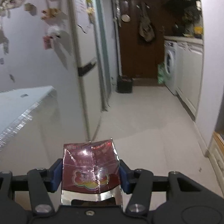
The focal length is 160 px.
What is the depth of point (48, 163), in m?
0.53
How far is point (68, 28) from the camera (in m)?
0.94
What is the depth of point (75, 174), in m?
0.12
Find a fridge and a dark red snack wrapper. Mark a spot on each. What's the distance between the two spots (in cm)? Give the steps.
Fridge: pixel (81, 49), depth ~ 109.2 cm
Dark red snack wrapper: pixel (91, 167), depth ~ 12.5 cm
Gap in the image plane ~ 58.5 cm
Depth gap = 109.2 - 12.5 = 96.7 cm
Total distance = sqrt(gap in the image plane**2 + depth gap**2) = sqrt(58.5**2 + 96.7**2) = 113.0 cm
